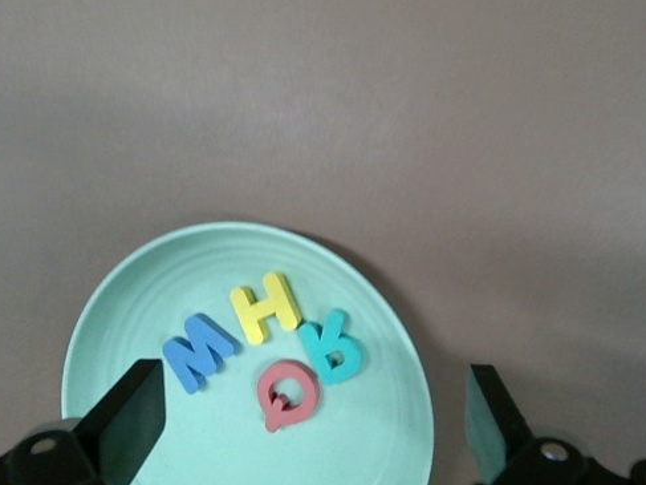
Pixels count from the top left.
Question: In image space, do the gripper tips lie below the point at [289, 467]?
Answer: no

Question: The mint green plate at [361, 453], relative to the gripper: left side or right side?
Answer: right

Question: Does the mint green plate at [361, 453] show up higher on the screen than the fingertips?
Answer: no

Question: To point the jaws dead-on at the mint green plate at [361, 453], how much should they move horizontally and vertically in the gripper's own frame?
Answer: right by 1.7 cm; down by 8.2 cm

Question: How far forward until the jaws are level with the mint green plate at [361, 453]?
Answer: about 9.7 cm

